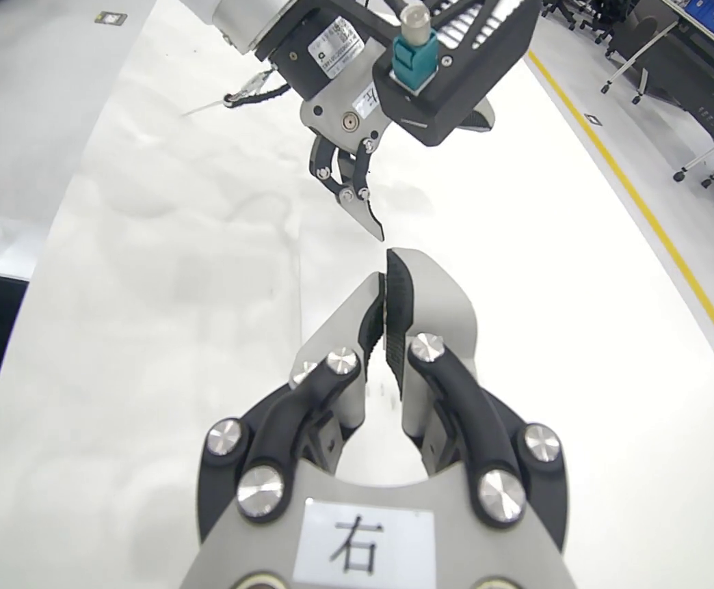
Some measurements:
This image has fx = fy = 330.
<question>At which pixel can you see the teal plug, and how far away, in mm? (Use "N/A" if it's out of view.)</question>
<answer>column 414, row 57, 118 mm</answer>
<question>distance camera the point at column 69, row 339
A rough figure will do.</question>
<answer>204 mm</answer>
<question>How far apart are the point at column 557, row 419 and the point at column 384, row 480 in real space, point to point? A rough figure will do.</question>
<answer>137 mm</answer>
